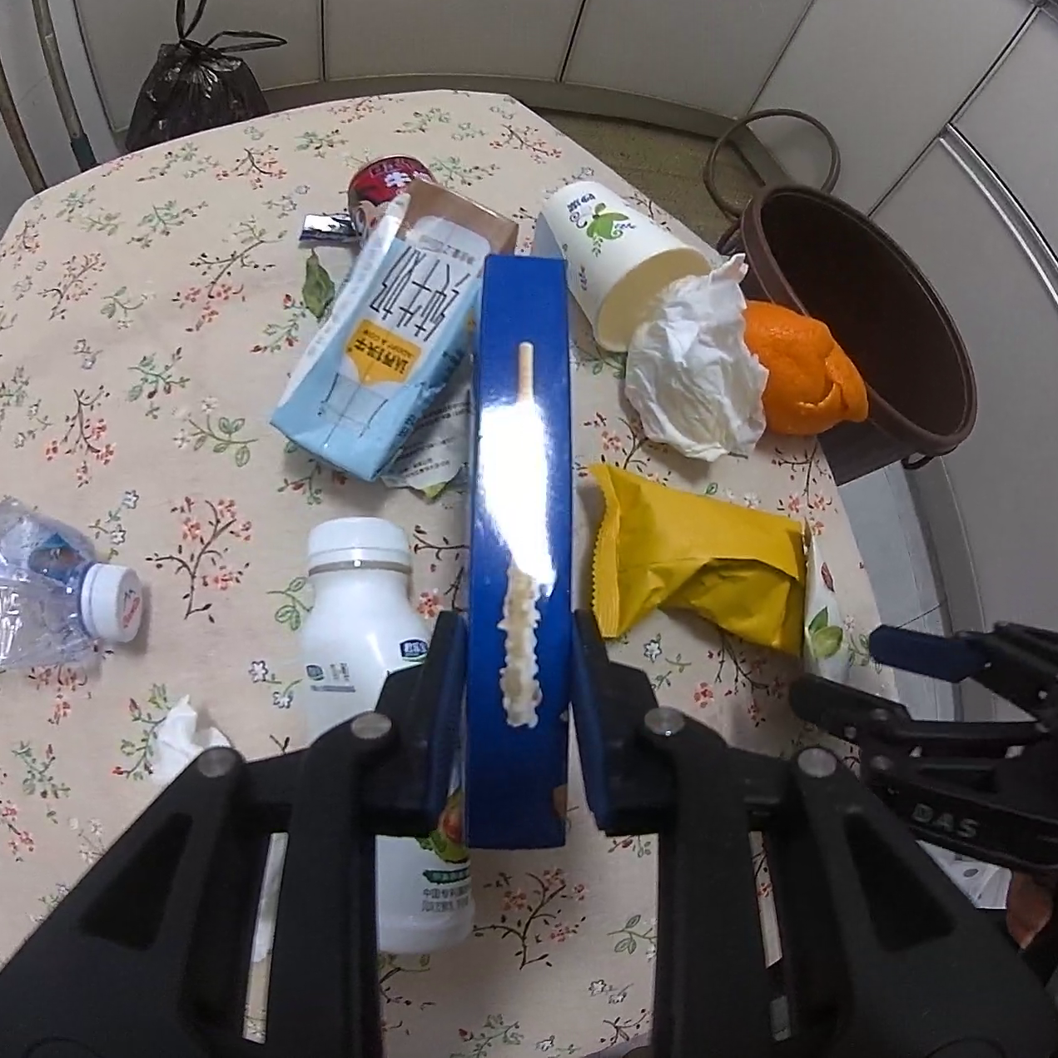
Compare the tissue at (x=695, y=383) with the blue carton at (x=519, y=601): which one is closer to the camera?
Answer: blue carton
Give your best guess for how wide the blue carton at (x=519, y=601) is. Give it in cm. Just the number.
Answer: 2.3
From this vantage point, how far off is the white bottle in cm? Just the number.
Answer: 16.1
